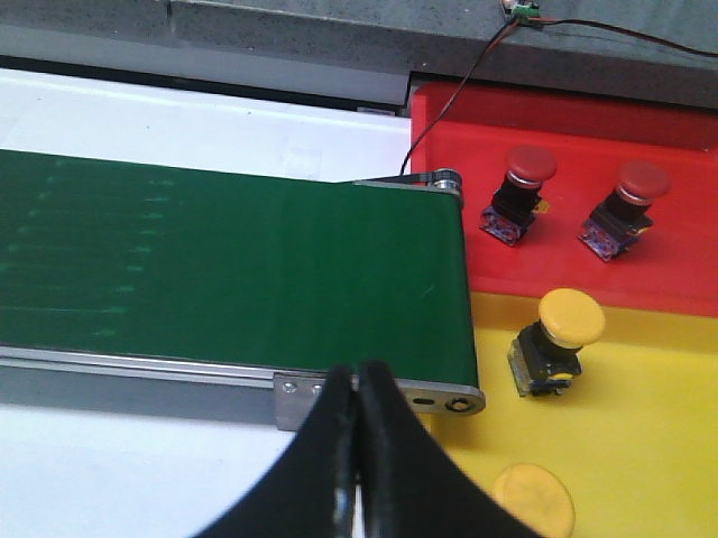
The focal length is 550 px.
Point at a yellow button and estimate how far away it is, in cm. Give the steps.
Position in the image: (572, 318)
Edge pixels: (557, 288), (585, 344)
Apparent size = √((585 - 557)² + (344 - 288)²) = 63 px
Actual size ≈ 3.7 cm
Depth = focal length · actual size / apparent size = 550 · 3.7 / 63 = 32.3 cm
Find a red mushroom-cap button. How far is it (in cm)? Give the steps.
Position in the image: (532, 163)
Edge pixels: (507, 163), (555, 163)
Apparent size = 555 - 507 = 48 px
Actual size ≈ 3.6 cm
Depth = focal length · actual size / apparent size = 550 · 3.6 / 48 = 41.2 cm
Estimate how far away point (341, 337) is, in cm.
30.8
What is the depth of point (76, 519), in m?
0.300
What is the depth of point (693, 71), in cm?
48.8
